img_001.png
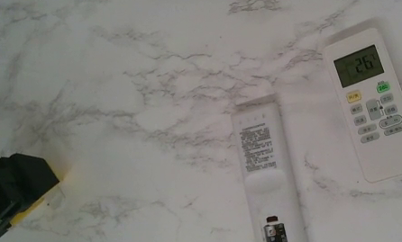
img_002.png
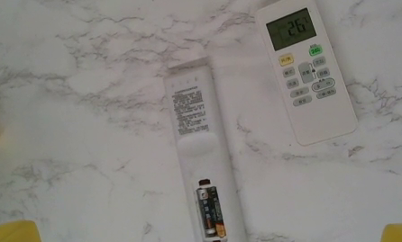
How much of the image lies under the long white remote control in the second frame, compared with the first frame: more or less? more
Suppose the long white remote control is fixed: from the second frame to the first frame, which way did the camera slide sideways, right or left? left
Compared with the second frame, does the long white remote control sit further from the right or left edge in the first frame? left
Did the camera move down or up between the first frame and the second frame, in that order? down
